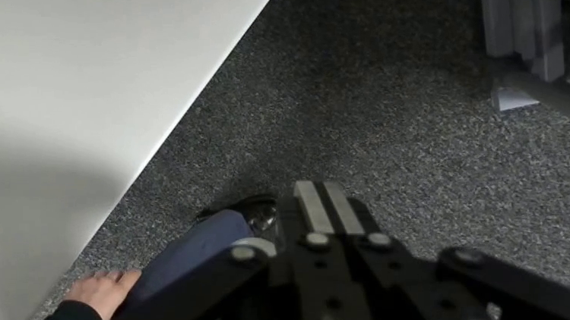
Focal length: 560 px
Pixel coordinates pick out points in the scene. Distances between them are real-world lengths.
The direct distance between pixel (96, 118) and pixel (18, 167) works out to 0.09 m.
Measured in 3D, the distance from pixel (334, 145) to pixel (462, 316) is 1.38 m.
Relative to the camera, pixel (242, 134) sits at a depth of 1.45 m.
In the real scene, pixel (507, 45) and pixel (381, 97) are separated by 0.30 m, point to point.
